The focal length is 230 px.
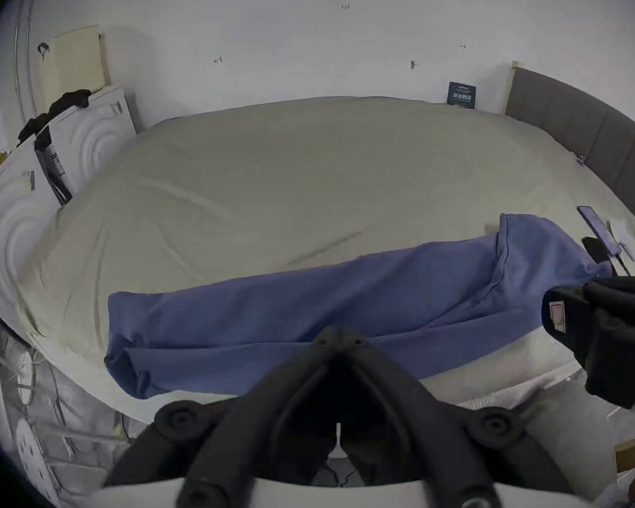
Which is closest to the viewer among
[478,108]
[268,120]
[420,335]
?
[420,335]

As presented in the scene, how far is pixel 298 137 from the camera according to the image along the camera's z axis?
0.525 m

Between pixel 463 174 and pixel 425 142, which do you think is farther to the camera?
pixel 425 142

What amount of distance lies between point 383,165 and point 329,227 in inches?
8.04

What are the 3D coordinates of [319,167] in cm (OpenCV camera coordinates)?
(0.2, -16.5, 41.6)

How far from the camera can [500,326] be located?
16.8cm

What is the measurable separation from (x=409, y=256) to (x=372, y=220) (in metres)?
0.093

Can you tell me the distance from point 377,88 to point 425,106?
11.78 inches

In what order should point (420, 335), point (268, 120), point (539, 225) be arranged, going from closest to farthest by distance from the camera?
point (420, 335), point (539, 225), point (268, 120)

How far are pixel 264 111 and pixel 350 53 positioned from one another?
515mm

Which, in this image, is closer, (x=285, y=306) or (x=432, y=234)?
(x=285, y=306)

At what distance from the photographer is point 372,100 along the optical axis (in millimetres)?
797

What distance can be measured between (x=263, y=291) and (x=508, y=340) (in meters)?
0.247

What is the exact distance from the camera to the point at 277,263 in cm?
27.6

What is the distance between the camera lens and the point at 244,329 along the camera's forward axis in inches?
7.77

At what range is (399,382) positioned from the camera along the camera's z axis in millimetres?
64

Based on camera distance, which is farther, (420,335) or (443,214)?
(443,214)

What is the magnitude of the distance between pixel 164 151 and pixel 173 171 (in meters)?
0.214

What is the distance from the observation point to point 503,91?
0.742m

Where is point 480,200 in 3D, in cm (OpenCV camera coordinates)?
(29.0, -9.2, 33.0)

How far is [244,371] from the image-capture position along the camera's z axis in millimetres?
171

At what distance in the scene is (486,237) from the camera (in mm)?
244

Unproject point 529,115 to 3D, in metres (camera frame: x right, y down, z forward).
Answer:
(0.993, -0.643, 0.610)
